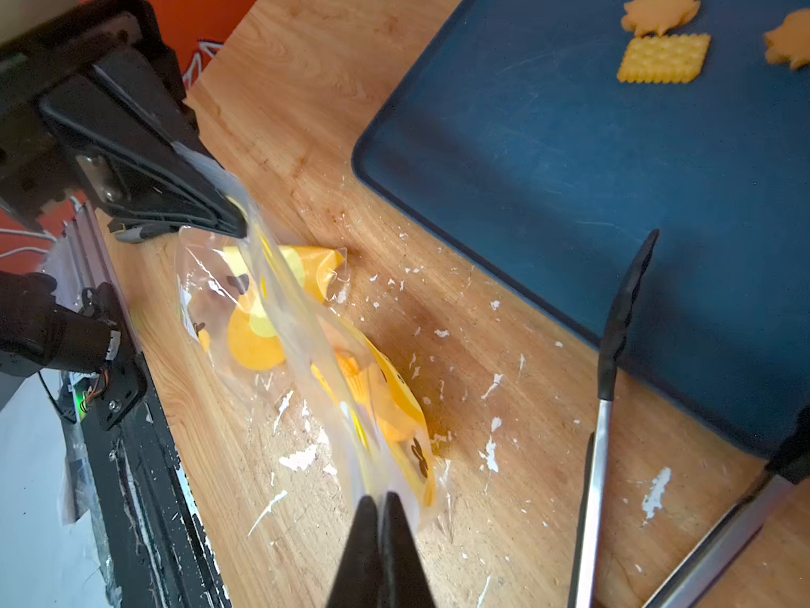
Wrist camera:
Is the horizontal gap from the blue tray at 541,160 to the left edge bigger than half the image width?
Yes
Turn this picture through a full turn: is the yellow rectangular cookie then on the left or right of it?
Right
